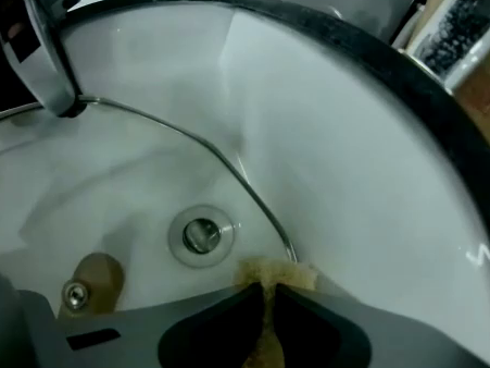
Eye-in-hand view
**Tell me if the drain would slide into a 30 millimeters opening without touching the sides.**
No

**Looking at this photo, what's the depth of the drain (mm)? Tell me briefly.**
It's roughly 147 millimeters from the lens.

